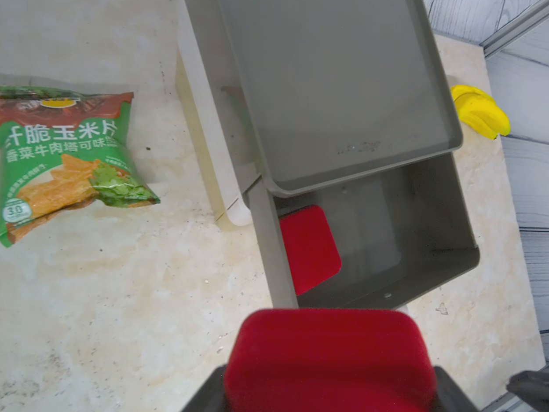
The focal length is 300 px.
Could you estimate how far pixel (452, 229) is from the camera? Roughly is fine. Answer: approximately 11 inches
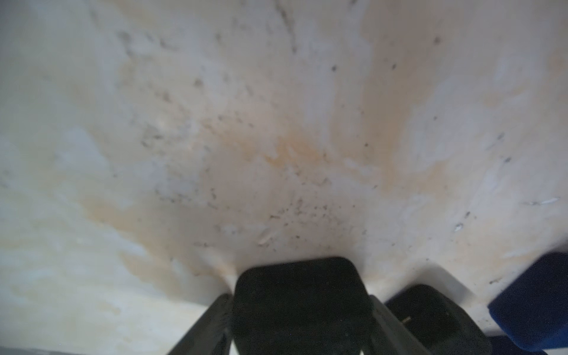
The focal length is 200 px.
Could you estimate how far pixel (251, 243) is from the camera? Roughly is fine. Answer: approximately 3 inches
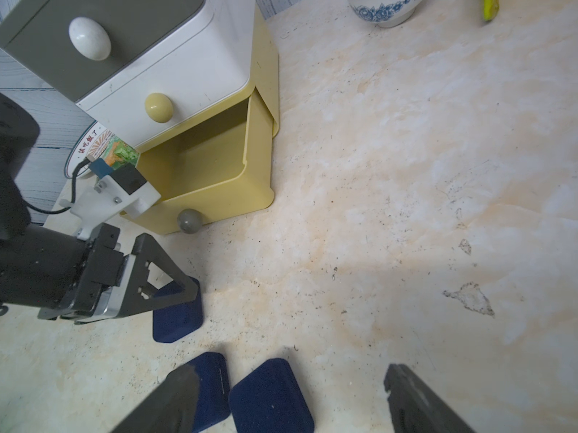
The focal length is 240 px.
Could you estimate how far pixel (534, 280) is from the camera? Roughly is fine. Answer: approximately 6 inches
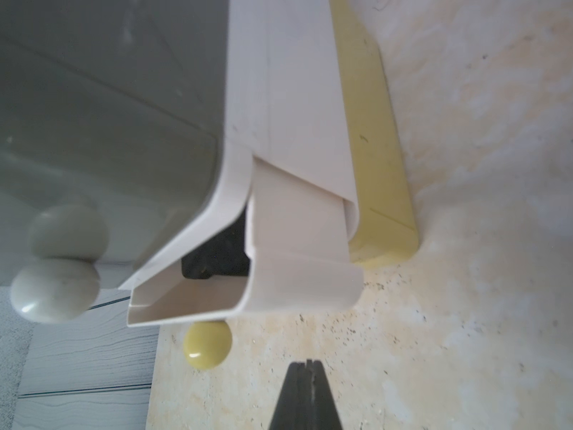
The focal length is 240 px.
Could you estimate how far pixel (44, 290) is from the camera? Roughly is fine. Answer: approximately 4 inches
